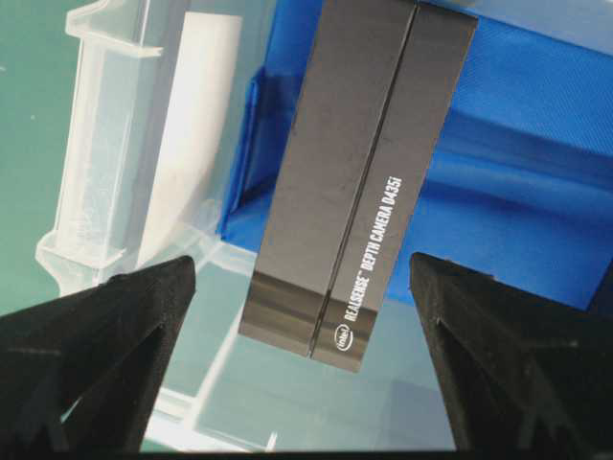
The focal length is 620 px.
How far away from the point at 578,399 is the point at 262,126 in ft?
0.78

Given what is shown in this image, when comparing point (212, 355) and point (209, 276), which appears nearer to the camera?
point (212, 355)

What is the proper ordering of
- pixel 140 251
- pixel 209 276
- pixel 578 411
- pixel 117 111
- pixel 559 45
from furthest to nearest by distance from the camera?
pixel 209 276
pixel 559 45
pixel 140 251
pixel 117 111
pixel 578 411

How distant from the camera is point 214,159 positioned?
0.27 meters

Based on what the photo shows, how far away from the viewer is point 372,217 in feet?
0.75

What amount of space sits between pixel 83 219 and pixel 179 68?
0.192 ft

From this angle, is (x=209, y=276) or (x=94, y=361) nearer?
(x=94, y=361)

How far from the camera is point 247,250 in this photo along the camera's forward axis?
32.8cm

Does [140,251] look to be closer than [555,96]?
Yes

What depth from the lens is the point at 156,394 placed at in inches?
5.07

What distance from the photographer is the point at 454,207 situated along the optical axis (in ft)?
0.97

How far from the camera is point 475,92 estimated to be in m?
0.27

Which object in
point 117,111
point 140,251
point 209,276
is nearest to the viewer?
point 117,111

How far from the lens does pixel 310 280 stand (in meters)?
0.24

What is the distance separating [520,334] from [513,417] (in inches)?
1.15

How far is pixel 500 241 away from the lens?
29.8 centimetres

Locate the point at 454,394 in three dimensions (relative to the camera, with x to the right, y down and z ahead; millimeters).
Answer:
(30, 31, 123)

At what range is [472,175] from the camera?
29.0cm

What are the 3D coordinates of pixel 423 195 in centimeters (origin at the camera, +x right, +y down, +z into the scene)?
(5.7, -2.1, 29.4)

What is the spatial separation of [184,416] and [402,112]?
133 millimetres

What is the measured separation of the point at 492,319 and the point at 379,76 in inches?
5.02

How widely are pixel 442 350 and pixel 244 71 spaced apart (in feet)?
0.58

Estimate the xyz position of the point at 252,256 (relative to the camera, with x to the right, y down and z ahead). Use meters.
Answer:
(-0.027, 0.009, 0.330)
